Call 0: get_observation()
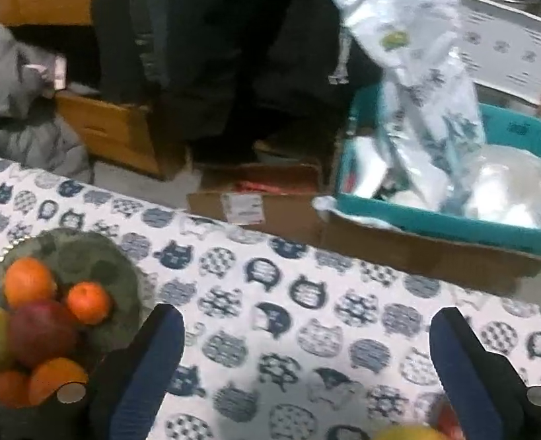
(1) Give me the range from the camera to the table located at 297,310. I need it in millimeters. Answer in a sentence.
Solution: The picture puts the table located at 297,310 at a depth of 395mm.
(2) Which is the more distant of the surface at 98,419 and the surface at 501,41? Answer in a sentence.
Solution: Between the surface at 501,41 and the surface at 98,419, the one that lies farther from the camera is the surface at 501,41.
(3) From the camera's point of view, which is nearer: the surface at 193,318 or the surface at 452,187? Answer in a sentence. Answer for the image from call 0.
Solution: Of the surface at 193,318 and the surface at 452,187, nearest the camera position is the surface at 193,318.
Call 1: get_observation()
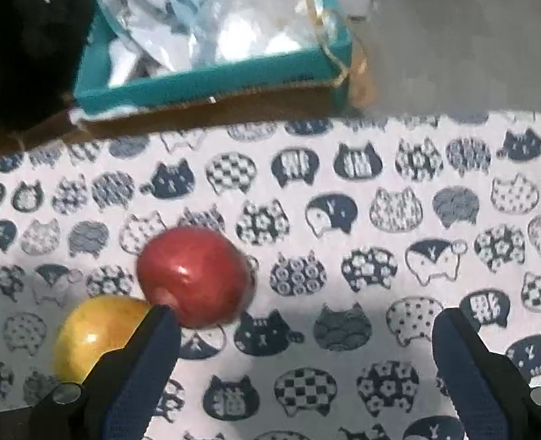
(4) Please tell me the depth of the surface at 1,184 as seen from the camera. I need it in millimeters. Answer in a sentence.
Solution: The surface at 1,184 appears at a camera distance of 350mm.
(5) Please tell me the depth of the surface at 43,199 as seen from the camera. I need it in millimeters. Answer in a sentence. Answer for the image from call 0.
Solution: The distance between the lens and the surface at 43,199 is 498mm.
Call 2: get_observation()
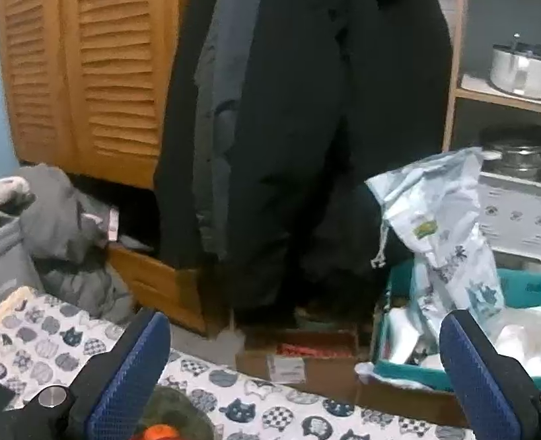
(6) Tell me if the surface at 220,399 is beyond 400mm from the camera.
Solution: yes
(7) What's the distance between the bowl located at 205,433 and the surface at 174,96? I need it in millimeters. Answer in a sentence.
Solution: The distance from the bowl located at 205,433 to the surface at 174,96 is 571mm.
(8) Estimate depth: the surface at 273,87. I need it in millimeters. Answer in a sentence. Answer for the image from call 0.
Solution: In camera coordinates, the surface at 273,87 has a depth of 662mm.
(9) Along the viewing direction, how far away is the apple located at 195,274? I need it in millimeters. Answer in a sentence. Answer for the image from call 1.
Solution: The apple located at 195,274 is at a depth of 244mm.
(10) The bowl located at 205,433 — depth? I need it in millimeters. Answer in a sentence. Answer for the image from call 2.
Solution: Measured from the camera, the bowl located at 205,433 is 445mm away.
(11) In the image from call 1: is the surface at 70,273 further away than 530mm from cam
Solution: no
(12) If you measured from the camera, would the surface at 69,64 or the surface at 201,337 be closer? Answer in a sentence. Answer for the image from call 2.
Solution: The nearer to the camera, of the surface at 69,64 and the surface at 201,337, is the surface at 69,64.
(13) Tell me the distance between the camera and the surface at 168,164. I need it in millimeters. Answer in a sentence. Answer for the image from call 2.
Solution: The distance between the lens and the surface at 168,164 is 767mm.
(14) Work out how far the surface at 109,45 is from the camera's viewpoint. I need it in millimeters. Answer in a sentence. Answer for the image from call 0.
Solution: From the lens, the surface at 109,45 is about 639mm away.
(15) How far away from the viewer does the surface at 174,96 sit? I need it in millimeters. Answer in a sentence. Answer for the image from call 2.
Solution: The surface at 174,96 is at a depth of 725mm.
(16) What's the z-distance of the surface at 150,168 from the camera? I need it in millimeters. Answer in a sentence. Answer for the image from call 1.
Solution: The surface at 150,168 sits 342mm from the camera.
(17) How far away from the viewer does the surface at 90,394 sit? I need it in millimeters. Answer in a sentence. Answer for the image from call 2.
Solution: From the lens, the surface at 90,394 is about 77mm away.
